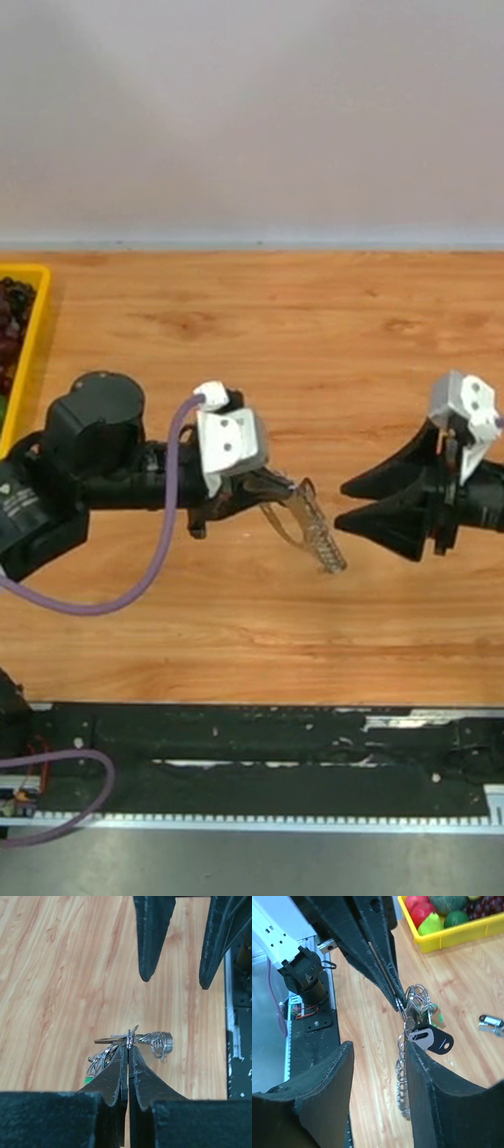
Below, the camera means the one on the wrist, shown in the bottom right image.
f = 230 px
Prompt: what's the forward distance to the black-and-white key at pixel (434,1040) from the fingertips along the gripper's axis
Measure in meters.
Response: 0.034 meters.

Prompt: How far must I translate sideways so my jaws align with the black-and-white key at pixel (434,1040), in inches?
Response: 2.2 inches to the right.

